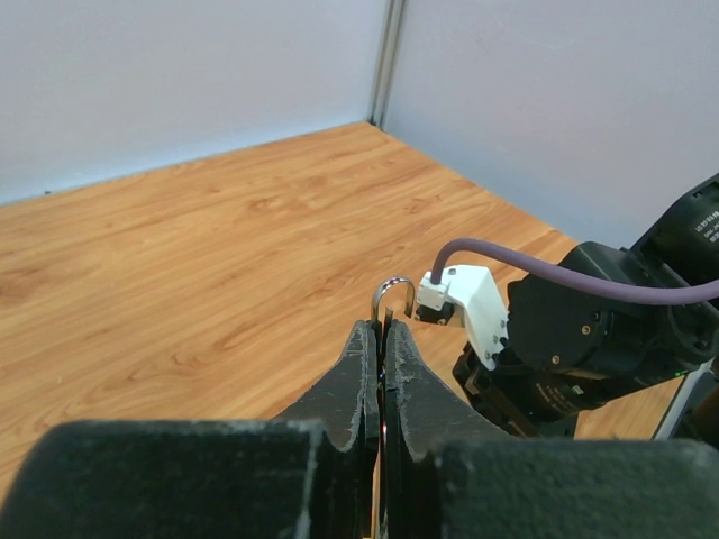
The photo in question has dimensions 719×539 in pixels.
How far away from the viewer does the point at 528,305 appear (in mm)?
249

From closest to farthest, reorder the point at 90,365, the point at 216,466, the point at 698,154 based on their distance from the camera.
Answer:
the point at 216,466 < the point at 90,365 < the point at 698,154

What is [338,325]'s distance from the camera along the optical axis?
53.5 cm

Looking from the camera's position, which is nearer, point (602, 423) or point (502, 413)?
point (502, 413)

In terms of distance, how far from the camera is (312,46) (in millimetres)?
830

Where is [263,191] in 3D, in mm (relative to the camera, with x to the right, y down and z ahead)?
(-140, -115, 723)

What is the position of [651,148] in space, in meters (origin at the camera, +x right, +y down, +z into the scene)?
(0.427, -0.177, 0.686)

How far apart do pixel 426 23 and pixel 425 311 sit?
0.725m

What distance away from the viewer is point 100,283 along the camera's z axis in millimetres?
529

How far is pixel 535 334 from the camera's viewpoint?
0.243 meters

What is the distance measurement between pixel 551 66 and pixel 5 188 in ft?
2.566

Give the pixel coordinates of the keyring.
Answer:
(393, 293)

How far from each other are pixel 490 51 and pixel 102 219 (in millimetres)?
651

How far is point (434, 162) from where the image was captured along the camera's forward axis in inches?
35.27

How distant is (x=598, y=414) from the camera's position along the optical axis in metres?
0.488

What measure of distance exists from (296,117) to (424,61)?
0.265 metres

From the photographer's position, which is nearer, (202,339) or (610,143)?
(202,339)

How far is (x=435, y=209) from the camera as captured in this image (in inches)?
30.00
